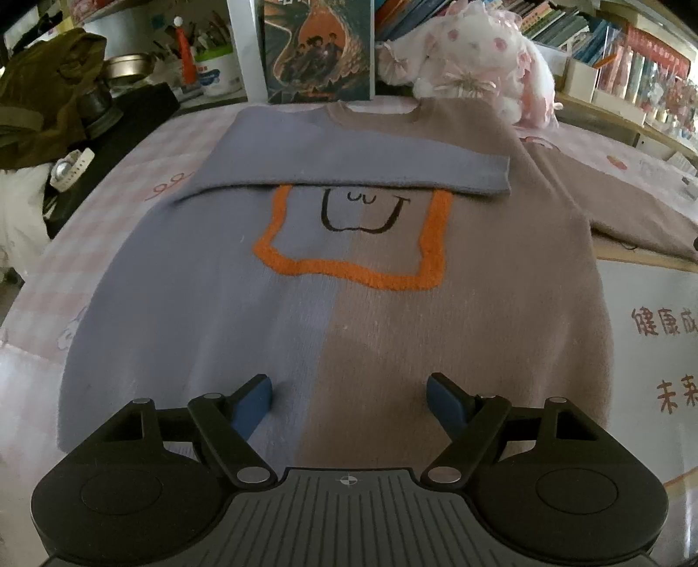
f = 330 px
**From this vantage point, how far off is the pink plush toy at column 476, row 61?**
The pink plush toy at column 476, row 61 appears at a camera distance of 0.307 m.

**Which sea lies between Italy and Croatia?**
The Adriatic Sea

**Depth estimate for the upright book at column 319, row 48, please.**
Measured from the camera, the upright book at column 319, row 48 is 0.352 m away.

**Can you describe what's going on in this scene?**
A two-tone sweater, bluish-lavender on one half and brown on the other, is spread out on a surface with a pink checked cover, with a black gripper in front of it. Books, a plush toy and assorted small items sit on the shelves behind and around it.

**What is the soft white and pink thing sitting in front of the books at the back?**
A plush toy

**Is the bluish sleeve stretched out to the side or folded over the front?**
The bluish sleeve is folded across the front of the sweater.

**Identify whichever of point column 109, row 271 and point column 432, row 135 lies farther from the camera.**
Of the pair point column 109, row 271 and point column 432, row 135, the one farther out is point column 432, row 135.

